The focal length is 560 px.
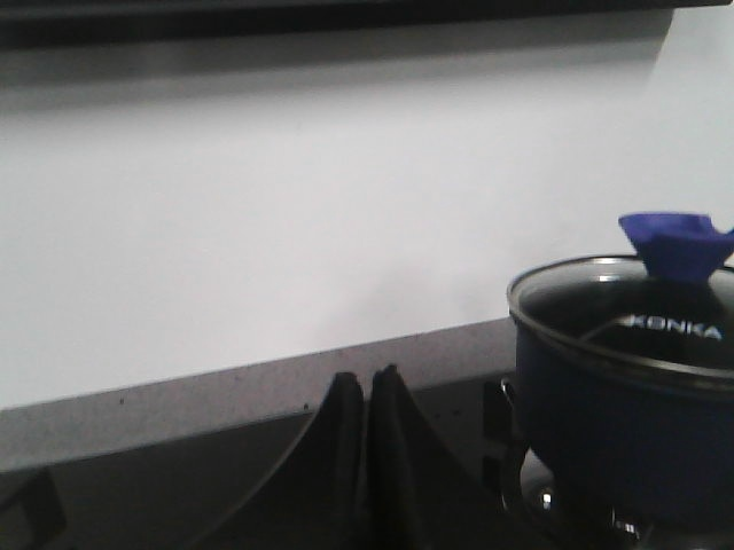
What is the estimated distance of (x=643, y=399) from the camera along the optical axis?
247 millimetres

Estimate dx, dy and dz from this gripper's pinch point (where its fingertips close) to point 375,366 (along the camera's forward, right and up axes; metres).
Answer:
(0.420, 0.008, -0.075)

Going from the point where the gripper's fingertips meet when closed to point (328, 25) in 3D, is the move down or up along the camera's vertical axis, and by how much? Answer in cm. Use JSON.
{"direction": "up", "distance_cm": 19.4}

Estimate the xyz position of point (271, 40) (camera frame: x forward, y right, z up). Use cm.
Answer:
(45.8, -7.8, 17.1)

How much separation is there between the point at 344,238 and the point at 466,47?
0.664 feet

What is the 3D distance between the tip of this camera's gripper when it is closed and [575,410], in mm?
200

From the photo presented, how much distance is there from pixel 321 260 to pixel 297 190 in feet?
0.234

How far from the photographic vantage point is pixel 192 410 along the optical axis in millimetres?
486

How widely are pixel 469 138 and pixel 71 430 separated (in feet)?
1.403

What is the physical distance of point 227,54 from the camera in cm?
45.2

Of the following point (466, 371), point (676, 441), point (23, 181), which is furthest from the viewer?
point (466, 371)

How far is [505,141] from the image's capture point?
54.0 centimetres

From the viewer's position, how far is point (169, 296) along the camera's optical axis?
50.2cm

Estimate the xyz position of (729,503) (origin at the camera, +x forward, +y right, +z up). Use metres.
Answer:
(0.251, 0.160, -0.111)

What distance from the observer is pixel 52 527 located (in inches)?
14.49

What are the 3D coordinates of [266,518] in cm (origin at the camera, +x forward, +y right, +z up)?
(6.5, -1.2, -3.0)

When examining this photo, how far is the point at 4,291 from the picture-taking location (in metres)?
0.464

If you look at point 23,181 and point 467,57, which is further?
point 467,57

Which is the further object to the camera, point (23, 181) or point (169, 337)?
point (169, 337)

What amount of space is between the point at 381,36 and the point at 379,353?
0.292 metres

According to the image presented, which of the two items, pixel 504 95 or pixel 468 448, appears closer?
pixel 468 448

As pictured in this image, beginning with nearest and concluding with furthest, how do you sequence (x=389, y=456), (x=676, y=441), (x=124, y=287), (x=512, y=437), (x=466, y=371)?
(x=389, y=456), (x=676, y=441), (x=512, y=437), (x=124, y=287), (x=466, y=371)

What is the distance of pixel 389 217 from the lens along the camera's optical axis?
533 mm

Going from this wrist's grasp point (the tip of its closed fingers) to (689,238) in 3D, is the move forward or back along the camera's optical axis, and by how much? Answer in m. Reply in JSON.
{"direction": "forward", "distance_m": 0.148}

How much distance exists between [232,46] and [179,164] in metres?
0.104

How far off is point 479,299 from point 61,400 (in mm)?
408

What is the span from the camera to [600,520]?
32.9 centimetres
